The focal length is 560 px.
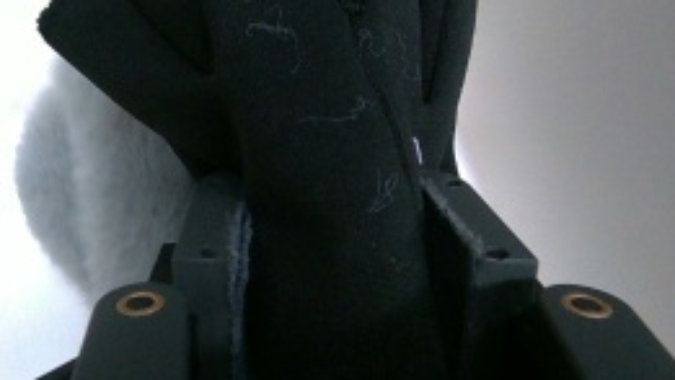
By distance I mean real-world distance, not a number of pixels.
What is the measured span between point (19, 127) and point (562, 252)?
0.212m

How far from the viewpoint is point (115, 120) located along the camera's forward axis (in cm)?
18.9

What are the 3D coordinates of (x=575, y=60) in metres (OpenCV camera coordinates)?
(0.104, -0.057, 0.258)

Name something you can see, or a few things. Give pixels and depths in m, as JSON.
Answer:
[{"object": "bright bin wall", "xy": [663, 63], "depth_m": 0.269}]

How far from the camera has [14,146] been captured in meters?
0.188

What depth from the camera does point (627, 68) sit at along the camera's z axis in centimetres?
26.3

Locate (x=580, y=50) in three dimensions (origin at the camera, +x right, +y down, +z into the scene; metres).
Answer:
(0.107, -0.062, 0.260)

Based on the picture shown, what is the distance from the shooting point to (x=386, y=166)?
0.087 m

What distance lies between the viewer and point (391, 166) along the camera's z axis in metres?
0.087

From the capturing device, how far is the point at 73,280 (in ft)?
0.601

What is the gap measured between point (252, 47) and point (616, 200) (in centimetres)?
20.5

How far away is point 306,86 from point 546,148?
0.181 m

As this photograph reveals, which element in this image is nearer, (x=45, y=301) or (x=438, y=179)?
(x=438, y=179)

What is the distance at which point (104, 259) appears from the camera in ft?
0.606

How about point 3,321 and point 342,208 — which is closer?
point 342,208

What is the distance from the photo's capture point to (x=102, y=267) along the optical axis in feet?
0.605
